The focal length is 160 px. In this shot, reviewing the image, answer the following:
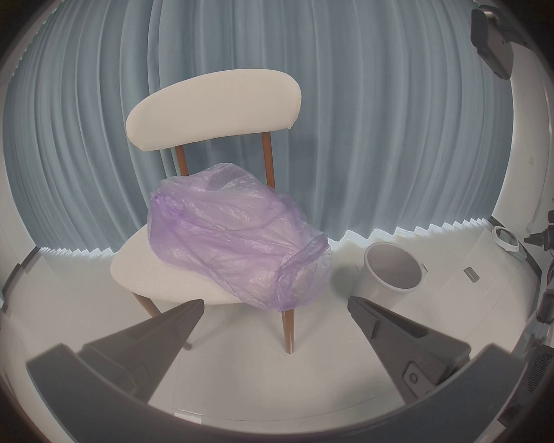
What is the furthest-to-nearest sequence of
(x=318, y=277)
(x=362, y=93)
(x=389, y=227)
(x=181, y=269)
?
(x=389, y=227), (x=362, y=93), (x=181, y=269), (x=318, y=277)

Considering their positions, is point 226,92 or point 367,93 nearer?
point 226,92

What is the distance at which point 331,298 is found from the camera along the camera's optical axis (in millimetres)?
582

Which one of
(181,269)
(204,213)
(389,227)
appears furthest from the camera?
(389,227)

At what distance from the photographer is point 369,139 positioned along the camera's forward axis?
629 mm

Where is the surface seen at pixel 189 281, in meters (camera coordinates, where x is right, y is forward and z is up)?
(-0.126, 0.198, -0.087)

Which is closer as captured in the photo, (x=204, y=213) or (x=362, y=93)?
(x=204, y=213)

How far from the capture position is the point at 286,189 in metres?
0.706

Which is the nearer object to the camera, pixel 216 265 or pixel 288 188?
pixel 216 265

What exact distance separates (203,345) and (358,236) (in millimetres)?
969

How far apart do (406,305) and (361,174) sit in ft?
2.149

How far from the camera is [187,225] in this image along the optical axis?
0.236 meters

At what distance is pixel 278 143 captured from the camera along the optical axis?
572mm

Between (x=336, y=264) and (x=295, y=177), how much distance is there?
1.546 ft

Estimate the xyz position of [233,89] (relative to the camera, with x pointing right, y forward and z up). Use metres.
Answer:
(-0.101, 0.297, 0.317)

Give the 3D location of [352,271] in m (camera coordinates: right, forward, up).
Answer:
(0.368, 0.695, -0.242)

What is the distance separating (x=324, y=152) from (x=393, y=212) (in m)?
0.595

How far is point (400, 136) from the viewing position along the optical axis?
24.07 inches

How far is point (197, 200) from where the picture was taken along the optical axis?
0.268 metres

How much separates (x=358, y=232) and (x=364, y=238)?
0.086m

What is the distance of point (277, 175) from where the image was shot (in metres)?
0.627

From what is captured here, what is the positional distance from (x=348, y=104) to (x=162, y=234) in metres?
0.732

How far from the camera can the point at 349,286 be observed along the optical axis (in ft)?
2.045
